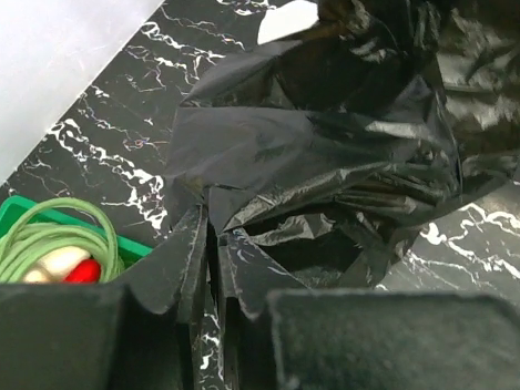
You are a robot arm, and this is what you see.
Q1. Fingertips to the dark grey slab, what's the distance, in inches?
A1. approximately 17.6 inches

